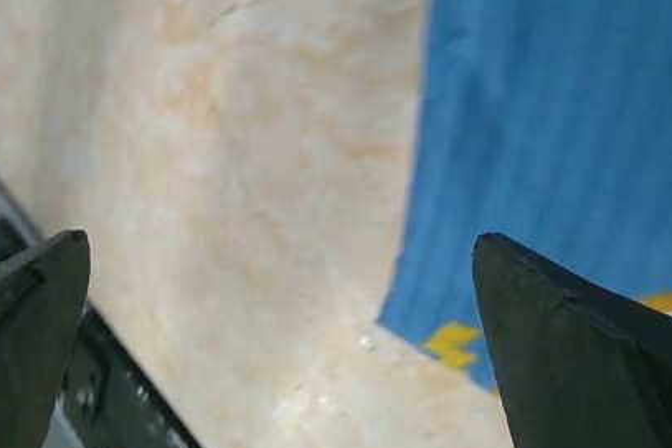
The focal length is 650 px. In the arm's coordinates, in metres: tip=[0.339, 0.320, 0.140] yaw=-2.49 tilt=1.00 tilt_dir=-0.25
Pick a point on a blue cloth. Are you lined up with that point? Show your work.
Blue cloth: at (626, 33)
Going straight down, the gripper lands at: (492, 175)
Offset right in the image ≈ 0.041 m
Offset up in the image ≈ 0.048 m
Image right, in the arm's axes = (cos(yaw), sin(yaw)) = (cos(-2.49), sin(-2.49)) = (-0.795, -0.606)
Image up, in the arm's axes = (-sin(yaw), cos(yaw)) = (0.606, -0.795)
Move = offset right × image right + offset up × image up = 0.041 × (-0.795, -0.606) + 0.048 × (0.606, -0.795) = (-0.004, -0.063) m
New position = tip + move = (0.339, 0.320) + (-0.004, -0.063) = (0.335, 0.257) m
Distance to move = √((-0.004)² + (-0.063)²) = 0.063 m
Lined up (within 0.02 m)? 0.063 ≥ 0.02, so no
